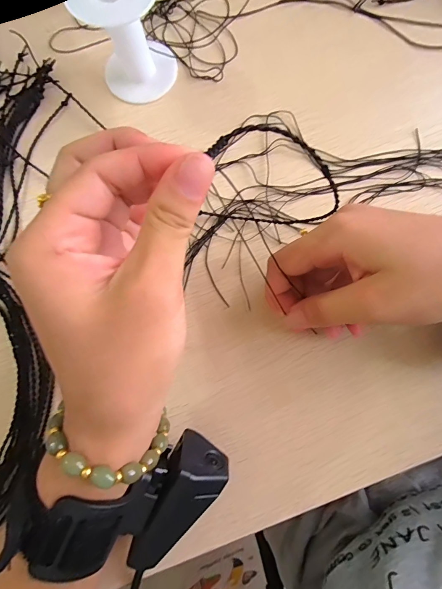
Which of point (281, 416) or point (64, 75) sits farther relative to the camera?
point (64, 75)

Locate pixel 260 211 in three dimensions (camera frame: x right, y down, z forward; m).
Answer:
(0.030, -0.061, 0.239)

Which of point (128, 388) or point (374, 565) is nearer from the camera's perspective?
point (128, 388)

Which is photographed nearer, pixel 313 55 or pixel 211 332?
pixel 211 332

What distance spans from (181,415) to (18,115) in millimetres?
262

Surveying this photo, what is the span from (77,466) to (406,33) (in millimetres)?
366

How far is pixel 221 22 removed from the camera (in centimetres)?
26.5

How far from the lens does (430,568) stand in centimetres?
19.8

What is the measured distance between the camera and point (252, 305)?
0.763 ft

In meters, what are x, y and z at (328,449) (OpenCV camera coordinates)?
(0.070, 0.099, 0.215)

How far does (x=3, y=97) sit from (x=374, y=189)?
30.1 centimetres

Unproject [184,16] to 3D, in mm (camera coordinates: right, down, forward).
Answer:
(-30, -234, 268)

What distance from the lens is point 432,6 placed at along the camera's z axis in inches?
9.91

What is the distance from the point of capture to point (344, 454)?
0.703 feet

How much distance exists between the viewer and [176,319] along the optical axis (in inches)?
5.15

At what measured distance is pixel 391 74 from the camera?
249 mm

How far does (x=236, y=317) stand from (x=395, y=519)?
7.56 inches

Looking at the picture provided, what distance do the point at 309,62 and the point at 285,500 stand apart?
1.053 feet

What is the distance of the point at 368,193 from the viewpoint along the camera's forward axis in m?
0.24

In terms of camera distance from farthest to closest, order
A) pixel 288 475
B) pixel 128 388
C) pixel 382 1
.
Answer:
pixel 382 1 > pixel 288 475 > pixel 128 388

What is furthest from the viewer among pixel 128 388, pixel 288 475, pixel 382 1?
pixel 382 1

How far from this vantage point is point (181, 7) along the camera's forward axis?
270 millimetres

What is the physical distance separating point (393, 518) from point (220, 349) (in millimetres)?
185
